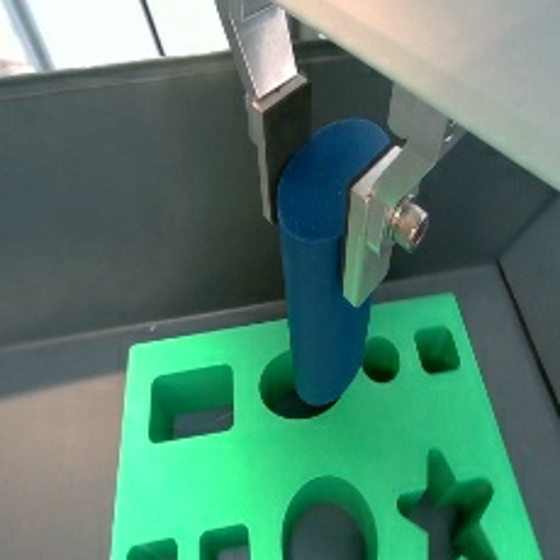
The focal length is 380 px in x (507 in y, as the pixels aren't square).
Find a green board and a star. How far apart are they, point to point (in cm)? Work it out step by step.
Green board: pixel (213, 466), depth ≈ 22.3 cm
Star: pixel (451, 512), depth ≈ 25.7 cm
Difference in the image plane ≈ 15.8 cm
Depth difference = 25.7 - 22.3 = 3.4 cm
Straight-line distance = √(difference in the image plane² + depth difference²) = √(15.8² + 3.4²) = 16.2 cm
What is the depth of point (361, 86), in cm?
25.5
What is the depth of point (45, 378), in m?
0.300
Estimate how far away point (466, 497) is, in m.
0.243
